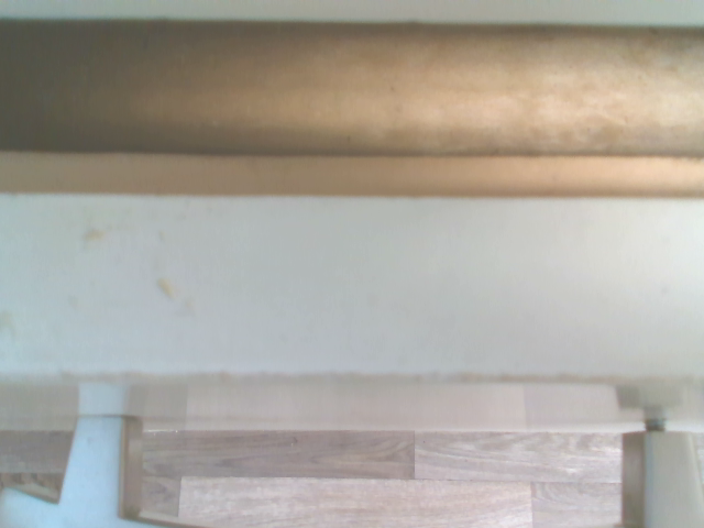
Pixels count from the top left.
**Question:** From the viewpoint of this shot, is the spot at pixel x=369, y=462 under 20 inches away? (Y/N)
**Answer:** N

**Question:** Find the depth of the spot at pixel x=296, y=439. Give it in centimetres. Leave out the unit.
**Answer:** 89.4

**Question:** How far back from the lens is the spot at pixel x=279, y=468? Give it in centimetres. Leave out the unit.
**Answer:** 88.4

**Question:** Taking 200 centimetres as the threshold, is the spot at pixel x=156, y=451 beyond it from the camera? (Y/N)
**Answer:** N

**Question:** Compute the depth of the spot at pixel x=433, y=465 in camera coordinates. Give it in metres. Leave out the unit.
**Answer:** 0.886

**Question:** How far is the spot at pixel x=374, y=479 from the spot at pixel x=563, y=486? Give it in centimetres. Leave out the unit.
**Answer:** 24.7

